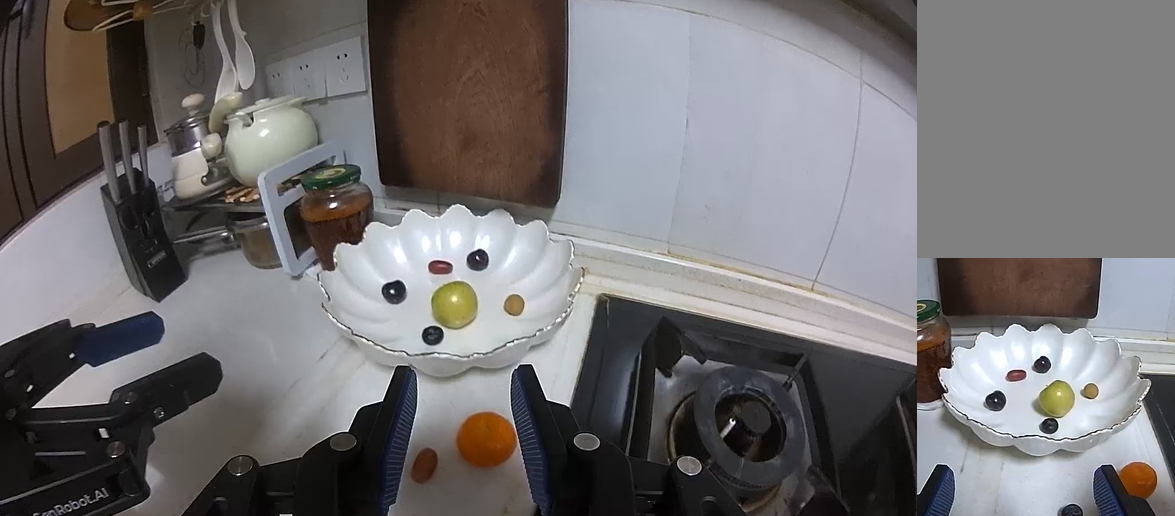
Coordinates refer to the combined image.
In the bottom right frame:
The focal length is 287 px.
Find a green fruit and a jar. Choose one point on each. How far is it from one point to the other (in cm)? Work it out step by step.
Green fruit: pixel (1056, 398), depth ≈ 37.0 cm
Jar: pixel (918, 353), depth ≈ 38.0 cm
Offset in the image plane ≈ 20.0 cm
Depth offset = 38.0 − 37.0 = 1.0 cm
Total distance = √(offset in the image plane² + depth offset²) = √(20.0² + 1.0²) = 20.0 cm
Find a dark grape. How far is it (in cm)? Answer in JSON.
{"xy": [1070, 513], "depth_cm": 27.1}
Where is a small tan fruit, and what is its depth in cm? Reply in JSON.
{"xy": [1091, 390], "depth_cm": 41.9}
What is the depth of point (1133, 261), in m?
0.428
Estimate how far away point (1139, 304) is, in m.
0.476
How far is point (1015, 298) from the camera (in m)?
0.456
